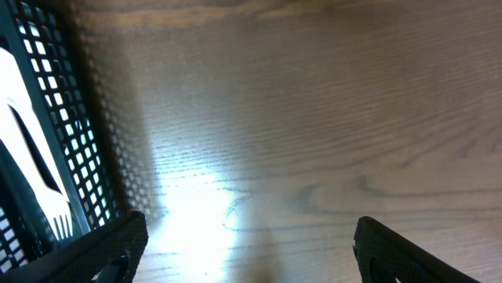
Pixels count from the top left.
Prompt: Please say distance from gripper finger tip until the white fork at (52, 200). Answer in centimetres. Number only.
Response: 25.6

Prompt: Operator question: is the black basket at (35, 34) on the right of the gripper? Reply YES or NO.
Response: NO.

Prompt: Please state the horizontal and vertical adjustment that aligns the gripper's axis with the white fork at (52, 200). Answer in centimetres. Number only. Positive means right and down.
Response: -19.9, 9.0

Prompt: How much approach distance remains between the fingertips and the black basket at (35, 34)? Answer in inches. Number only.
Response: 4.5

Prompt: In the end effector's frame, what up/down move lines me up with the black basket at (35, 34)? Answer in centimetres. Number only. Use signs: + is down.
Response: -6.5

